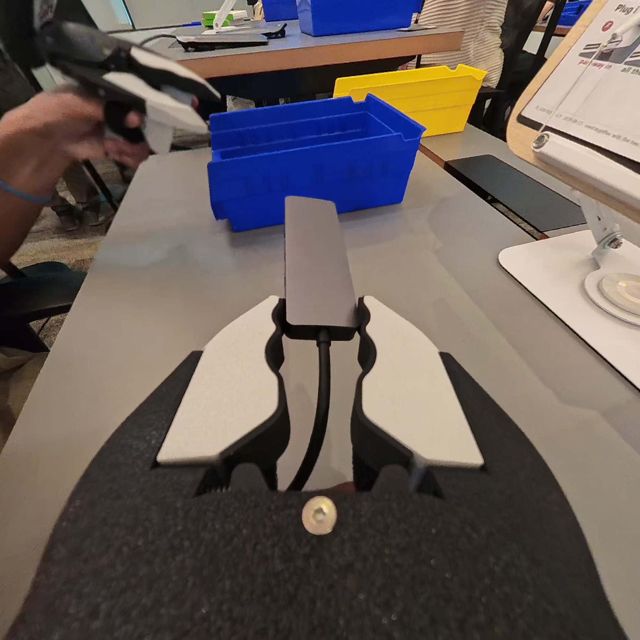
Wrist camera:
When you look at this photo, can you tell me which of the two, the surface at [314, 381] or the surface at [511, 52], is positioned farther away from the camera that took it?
surface at [511, 52]
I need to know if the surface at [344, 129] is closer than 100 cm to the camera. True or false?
True.
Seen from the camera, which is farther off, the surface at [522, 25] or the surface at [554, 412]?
surface at [522, 25]
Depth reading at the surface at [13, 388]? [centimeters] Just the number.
36
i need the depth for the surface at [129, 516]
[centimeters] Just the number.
5
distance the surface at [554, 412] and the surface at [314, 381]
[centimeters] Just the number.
19
